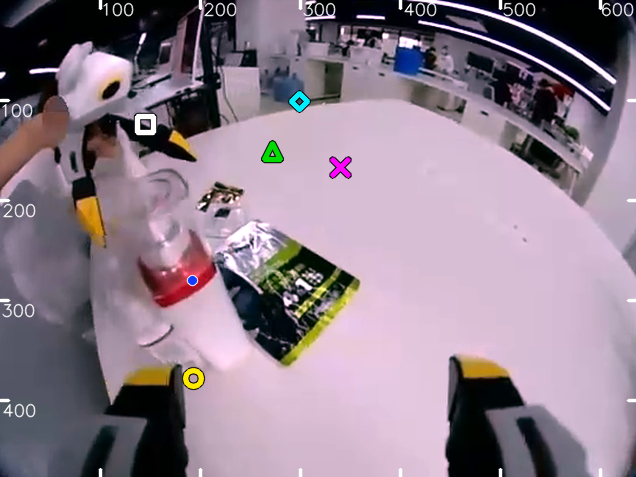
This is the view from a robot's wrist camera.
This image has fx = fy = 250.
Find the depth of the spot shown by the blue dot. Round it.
0.10 meters

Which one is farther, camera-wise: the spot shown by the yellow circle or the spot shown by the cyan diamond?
The spot shown by the cyan diamond

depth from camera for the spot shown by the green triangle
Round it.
0.46 meters

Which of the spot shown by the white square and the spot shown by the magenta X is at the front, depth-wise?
The spot shown by the white square

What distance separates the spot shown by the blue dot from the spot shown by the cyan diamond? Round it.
3.54 meters

